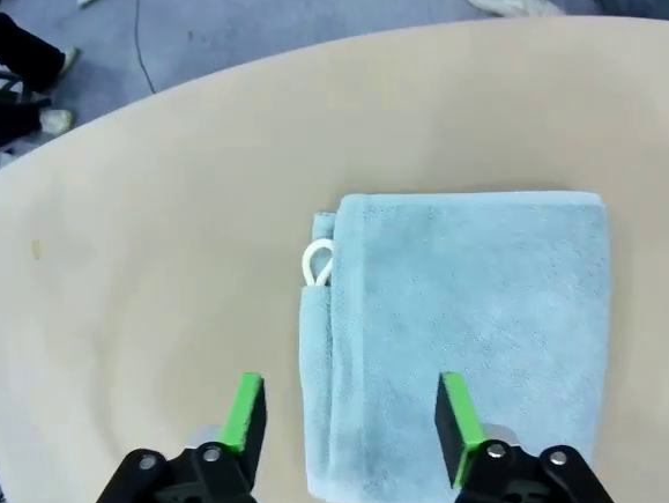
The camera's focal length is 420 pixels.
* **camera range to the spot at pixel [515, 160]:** 22.5 centimeters
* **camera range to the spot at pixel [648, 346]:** 20.6 centimeters
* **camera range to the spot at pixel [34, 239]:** 35.3 centimeters
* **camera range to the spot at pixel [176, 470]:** 9.1 centimeters
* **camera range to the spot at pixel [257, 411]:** 11.8 centimeters
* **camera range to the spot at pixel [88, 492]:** 36.6 centimeters
